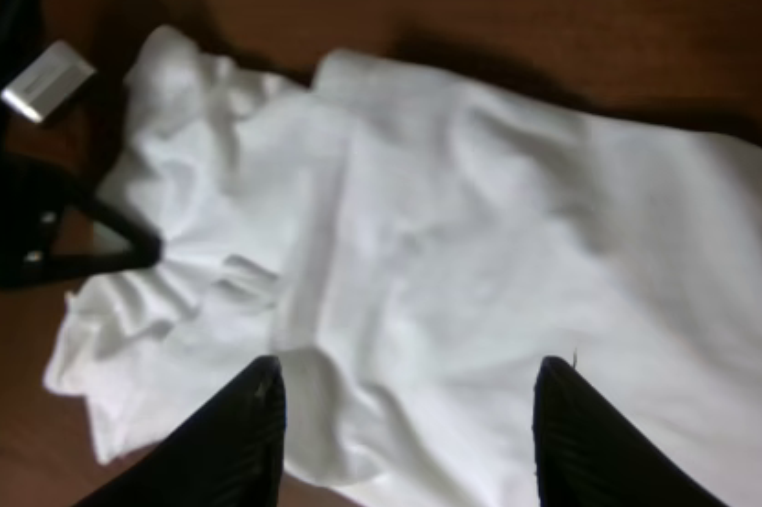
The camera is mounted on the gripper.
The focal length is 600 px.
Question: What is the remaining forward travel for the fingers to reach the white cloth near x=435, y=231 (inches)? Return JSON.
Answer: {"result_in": 6.6}

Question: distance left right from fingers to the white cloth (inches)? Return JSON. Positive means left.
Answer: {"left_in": -0.4}

